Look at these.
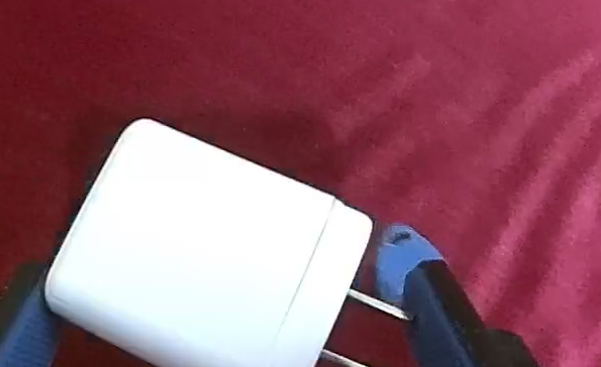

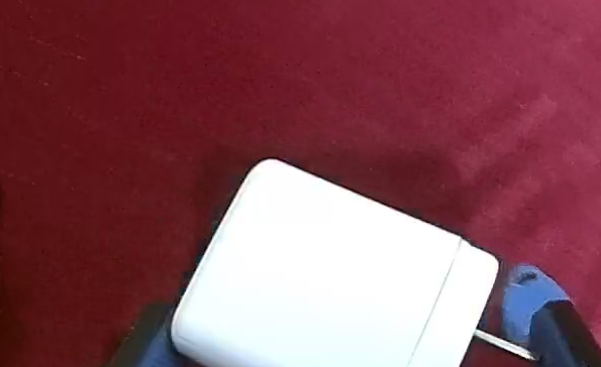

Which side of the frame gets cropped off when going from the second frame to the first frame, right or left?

left

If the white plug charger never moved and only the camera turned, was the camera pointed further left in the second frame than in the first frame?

yes

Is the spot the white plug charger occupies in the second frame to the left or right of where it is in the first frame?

right

